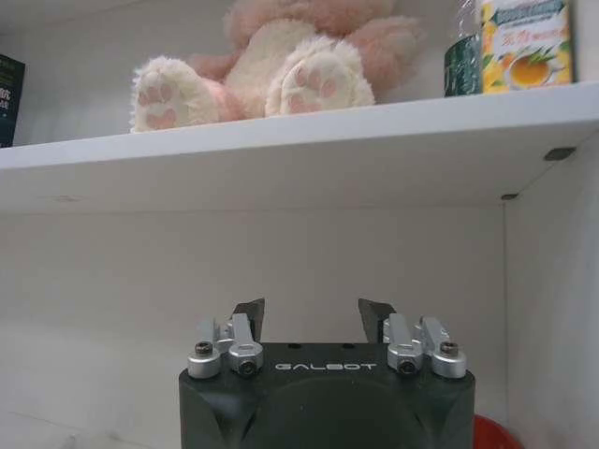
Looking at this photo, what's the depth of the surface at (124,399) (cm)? It's roughly 52.2 cm from the lens.
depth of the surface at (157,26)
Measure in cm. Around 56.7 cm.
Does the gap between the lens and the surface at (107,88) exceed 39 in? no
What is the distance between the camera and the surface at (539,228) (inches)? I'd estimate 10.3 in.
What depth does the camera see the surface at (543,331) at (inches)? Maybe 9.9 in.
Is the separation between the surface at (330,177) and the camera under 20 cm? no
